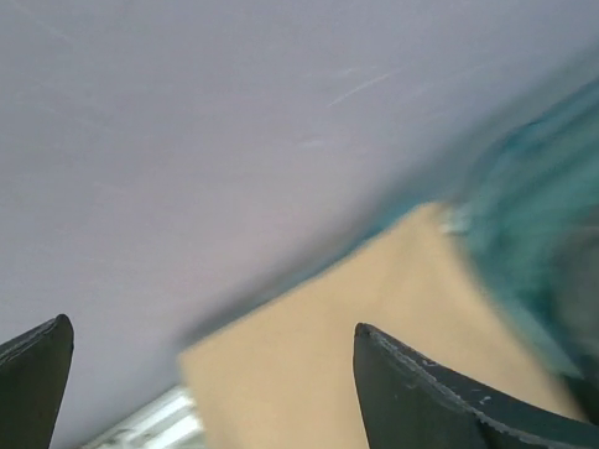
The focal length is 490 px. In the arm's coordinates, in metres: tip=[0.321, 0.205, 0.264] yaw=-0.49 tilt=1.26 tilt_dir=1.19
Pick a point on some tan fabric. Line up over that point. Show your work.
Tan fabric: at (270, 380)
Going straight down, the gripper lands at: (321, 402)
Error right in the image: about -0.035 m
Error up in the image: about 0.017 m
Image right, in the arm's axes = (cos(yaw), sin(yaw)) = (cos(-0.49), sin(-0.49)) = (0.882, -0.471)
Image up, in the arm's axes = (-sin(yaw), cos(yaw)) = (0.471, 0.882)
Move = error right * image right + error up * image up = -0.035 * (0.882, -0.471) + 0.017 * (0.471, 0.882) = (-0.023, 0.031) m
Goal = tip + move = (0.321, 0.205) + (-0.023, 0.031) = (0.298, 0.236) m
Length of the move = sqrt((-0.023)^2 + 0.031^2) = 0.039 m
Already lined up (within 0.02 m)? 0.039 >= 0.02, so no
